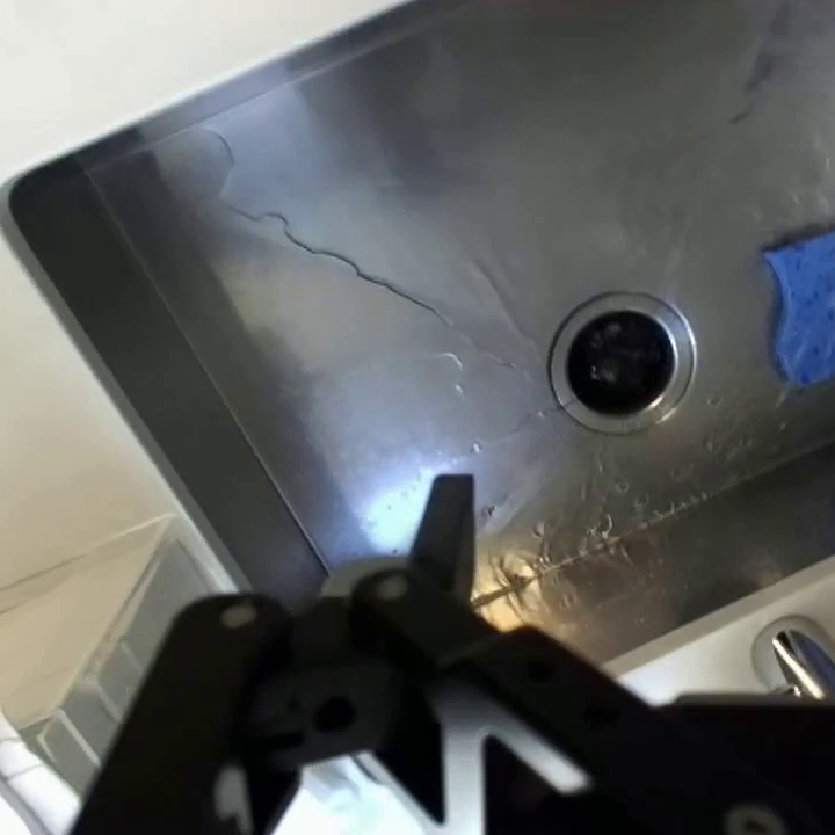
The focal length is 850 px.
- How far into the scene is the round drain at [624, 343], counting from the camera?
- about 26.2 inches
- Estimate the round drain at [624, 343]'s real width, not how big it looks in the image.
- about 4.5 inches
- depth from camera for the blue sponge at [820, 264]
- about 25.4 inches
